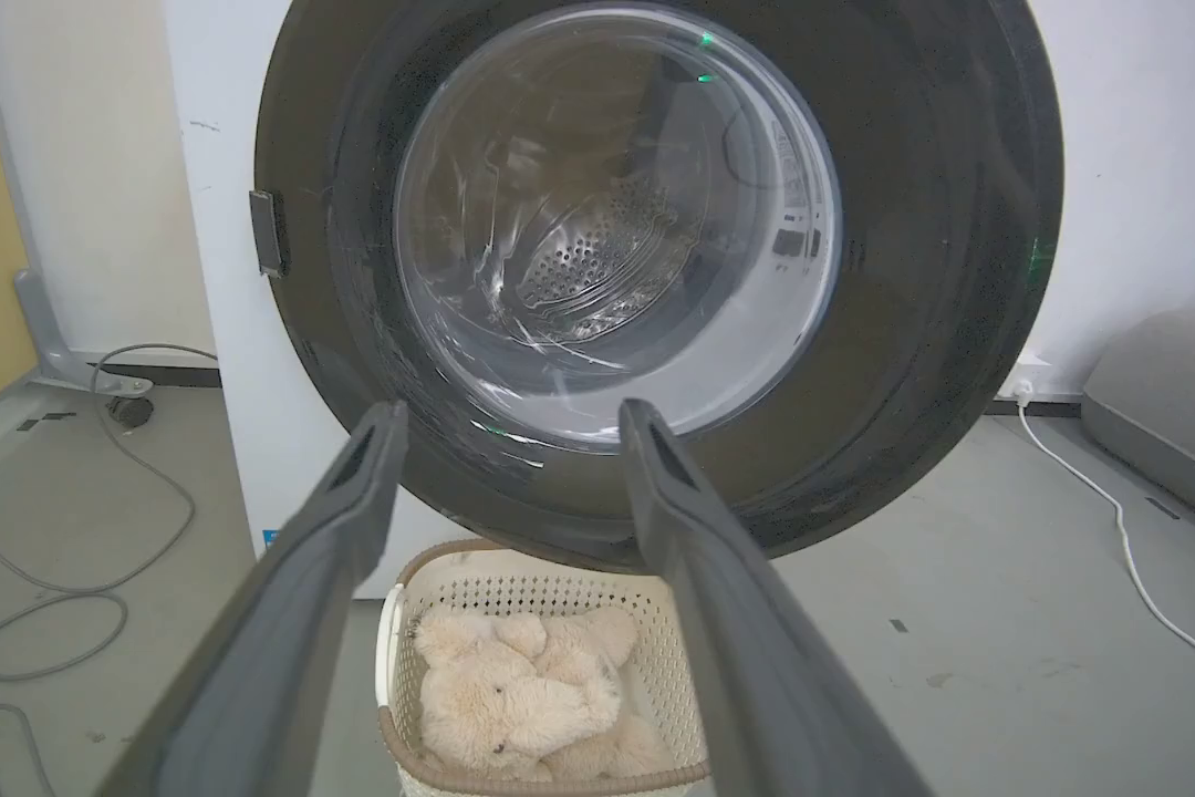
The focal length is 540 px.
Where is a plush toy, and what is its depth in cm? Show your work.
Location: (506, 715)
Endpoints: (420, 688), (620, 706)
Span in pixels = sqrt((620 - 420)**2 + (706 - 688)**2) = 201 px
Physical span ~ 17.2 cm
Distance = focal length * physical span / span in pixels = 540 * 17.2 / 201 = 46.2 cm
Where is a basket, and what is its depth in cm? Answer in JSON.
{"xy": [480, 577], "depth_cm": 58.3}
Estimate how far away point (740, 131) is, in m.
0.430
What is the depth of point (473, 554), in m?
0.575
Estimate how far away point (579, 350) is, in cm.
54.0
